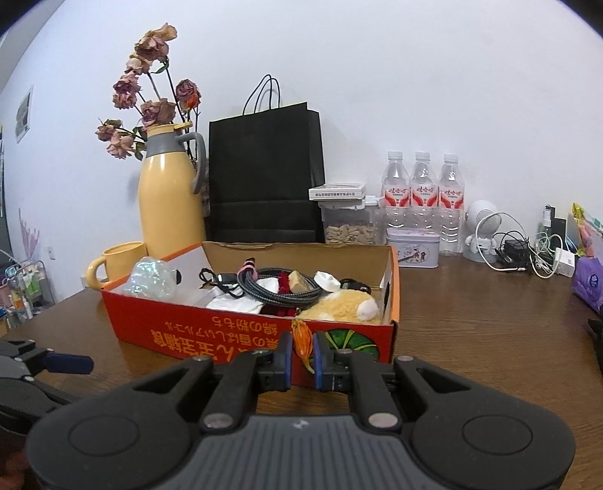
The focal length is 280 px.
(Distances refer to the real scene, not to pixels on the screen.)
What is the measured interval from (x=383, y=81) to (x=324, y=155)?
23.6 cm

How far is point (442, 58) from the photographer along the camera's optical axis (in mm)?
451

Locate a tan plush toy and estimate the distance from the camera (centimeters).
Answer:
[343,307], 25.1 centimeters

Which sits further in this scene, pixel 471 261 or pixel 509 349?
pixel 471 261

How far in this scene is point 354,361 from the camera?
9.1cm

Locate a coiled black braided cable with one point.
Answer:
(279, 291)

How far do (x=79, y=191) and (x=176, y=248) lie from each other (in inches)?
35.15

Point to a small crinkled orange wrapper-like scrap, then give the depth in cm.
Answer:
(302,340), 13.7 cm

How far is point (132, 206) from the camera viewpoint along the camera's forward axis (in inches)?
32.99

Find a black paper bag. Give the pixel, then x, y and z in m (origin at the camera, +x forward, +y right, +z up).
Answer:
(264, 177), at (0.566, -0.080, 0.199)

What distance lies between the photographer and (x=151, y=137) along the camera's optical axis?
469 mm

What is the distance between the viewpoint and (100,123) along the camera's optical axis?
77.5 centimetres

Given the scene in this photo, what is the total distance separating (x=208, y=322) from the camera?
0.230 m

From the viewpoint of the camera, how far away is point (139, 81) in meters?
0.669

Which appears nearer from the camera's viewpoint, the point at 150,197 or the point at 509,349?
the point at 509,349

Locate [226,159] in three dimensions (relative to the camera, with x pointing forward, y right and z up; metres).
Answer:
(0.584, -0.172, 0.254)

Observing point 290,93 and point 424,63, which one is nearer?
point 424,63

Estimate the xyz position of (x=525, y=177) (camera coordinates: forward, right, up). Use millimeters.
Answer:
(485, 536, 226)

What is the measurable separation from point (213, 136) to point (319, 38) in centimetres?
36.8

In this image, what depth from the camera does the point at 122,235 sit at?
35.28 inches

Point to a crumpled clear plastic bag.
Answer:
[152, 281]

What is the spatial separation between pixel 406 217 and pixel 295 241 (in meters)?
0.246
